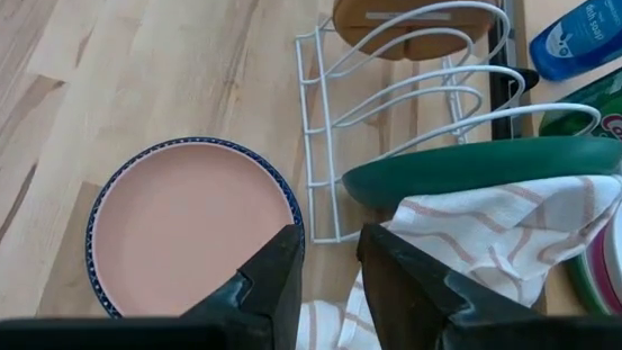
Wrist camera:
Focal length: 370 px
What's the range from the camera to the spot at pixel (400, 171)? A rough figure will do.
12 in.
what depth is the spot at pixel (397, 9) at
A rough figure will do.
15 in.
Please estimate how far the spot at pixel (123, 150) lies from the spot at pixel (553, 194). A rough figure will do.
16 in.
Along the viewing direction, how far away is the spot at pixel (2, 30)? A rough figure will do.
15 in.
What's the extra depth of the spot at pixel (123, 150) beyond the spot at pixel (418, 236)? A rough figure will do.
3 in.
